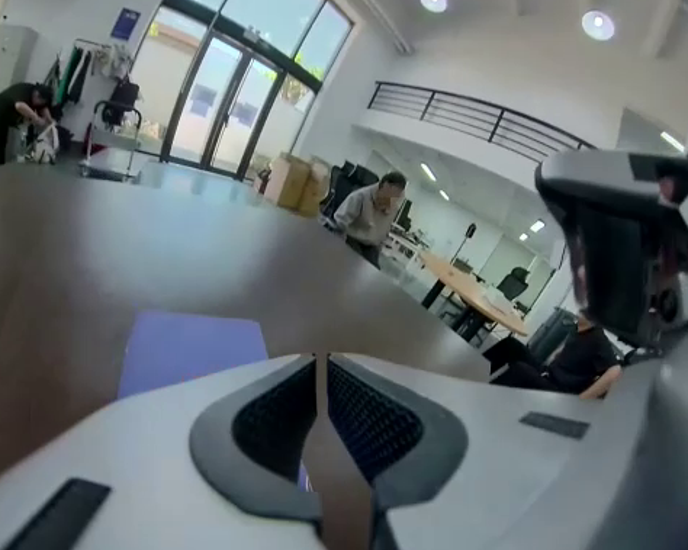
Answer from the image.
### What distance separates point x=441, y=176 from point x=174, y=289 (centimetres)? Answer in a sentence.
It's about 670 cm.

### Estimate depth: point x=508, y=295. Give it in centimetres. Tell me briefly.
About 282 cm.

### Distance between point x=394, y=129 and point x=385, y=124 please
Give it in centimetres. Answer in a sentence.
My estimate is 30 cm.

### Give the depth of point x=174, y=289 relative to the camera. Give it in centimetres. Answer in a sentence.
That's 25 cm.

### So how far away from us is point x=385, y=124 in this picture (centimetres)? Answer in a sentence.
It's 435 cm away.

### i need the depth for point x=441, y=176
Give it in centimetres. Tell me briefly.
Around 557 cm.

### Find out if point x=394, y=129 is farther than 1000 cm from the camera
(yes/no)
no

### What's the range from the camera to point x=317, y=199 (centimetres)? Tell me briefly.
Roughly 436 cm from the viewpoint.

